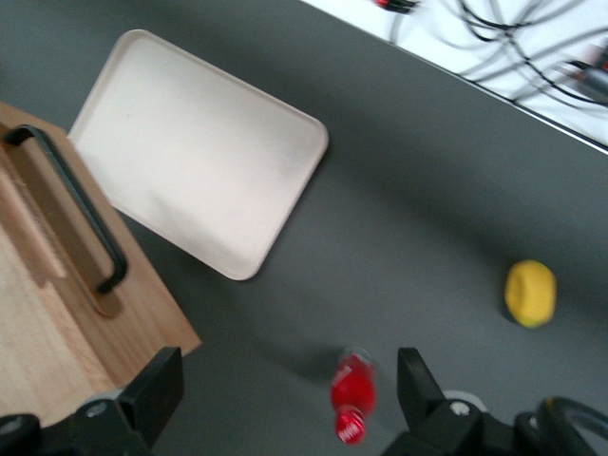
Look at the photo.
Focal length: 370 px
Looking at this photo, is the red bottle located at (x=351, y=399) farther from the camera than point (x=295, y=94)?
no
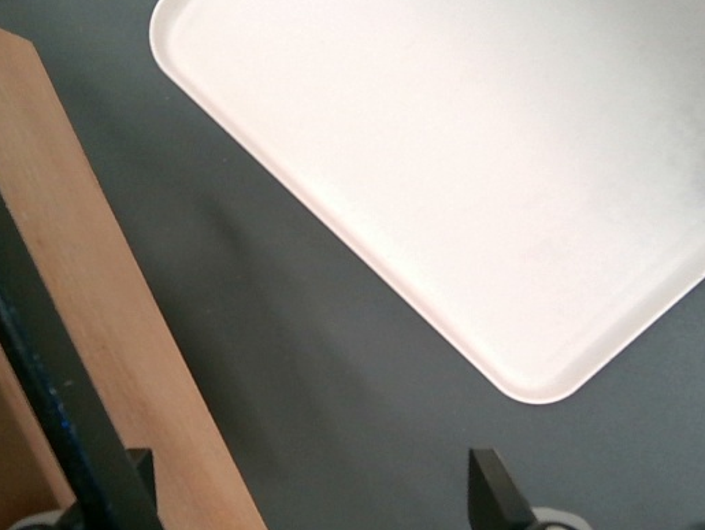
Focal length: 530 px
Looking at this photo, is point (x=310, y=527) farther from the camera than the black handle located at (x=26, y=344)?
yes
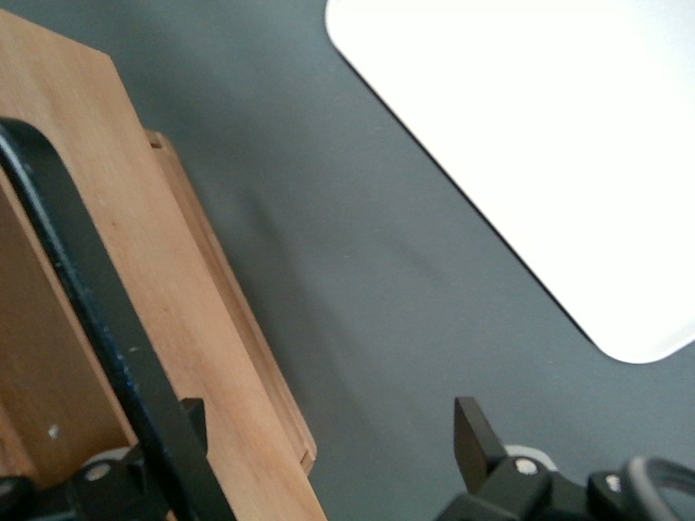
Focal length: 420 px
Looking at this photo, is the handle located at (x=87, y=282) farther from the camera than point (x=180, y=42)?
no
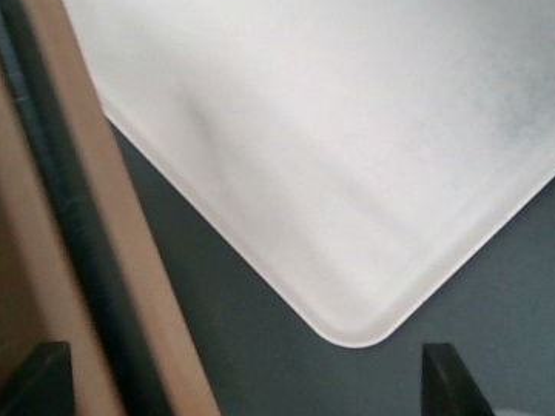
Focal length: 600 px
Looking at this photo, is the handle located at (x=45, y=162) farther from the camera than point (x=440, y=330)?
no
